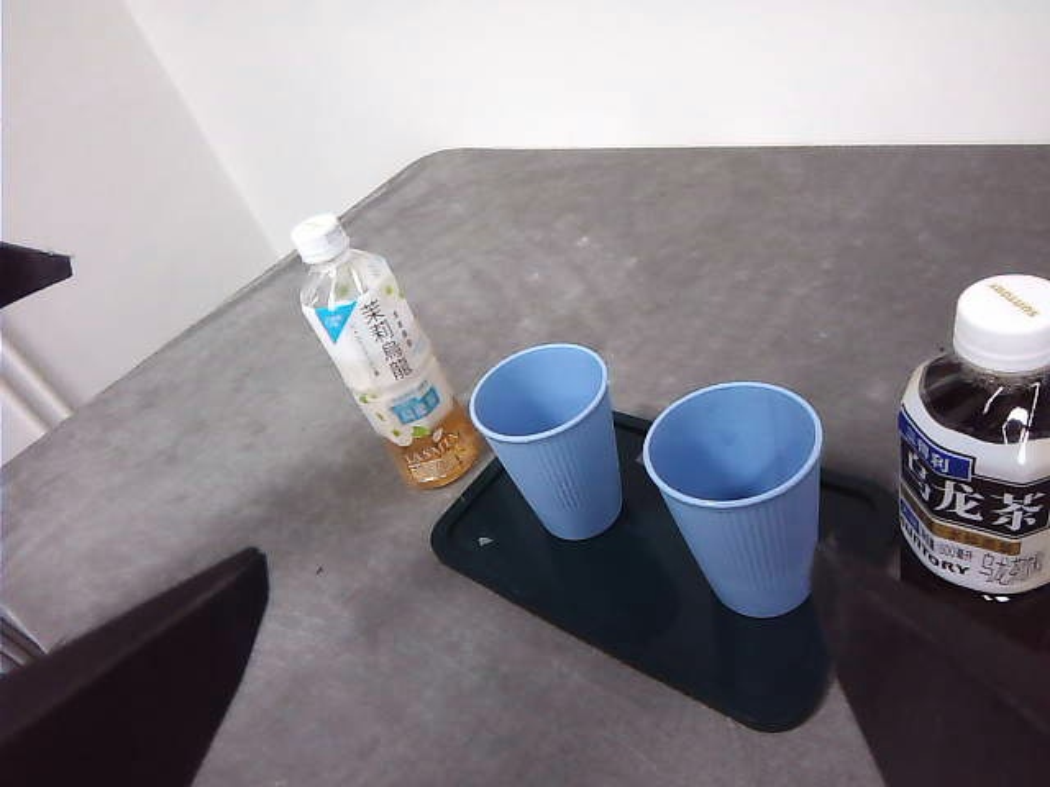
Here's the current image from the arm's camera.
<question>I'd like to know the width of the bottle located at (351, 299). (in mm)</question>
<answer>60</answer>
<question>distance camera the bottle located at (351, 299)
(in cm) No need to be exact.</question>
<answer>45</answer>
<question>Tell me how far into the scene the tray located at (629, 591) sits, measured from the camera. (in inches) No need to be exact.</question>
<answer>17</answer>
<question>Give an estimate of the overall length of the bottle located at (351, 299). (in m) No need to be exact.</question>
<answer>0.21</answer>
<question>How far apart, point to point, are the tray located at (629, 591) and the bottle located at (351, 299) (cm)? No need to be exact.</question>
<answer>24</answer>
